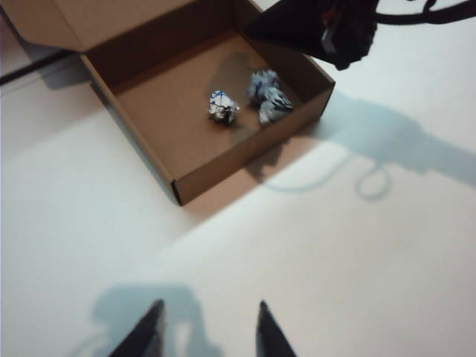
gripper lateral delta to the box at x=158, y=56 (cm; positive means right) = -10.4
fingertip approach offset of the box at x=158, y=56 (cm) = 38.5
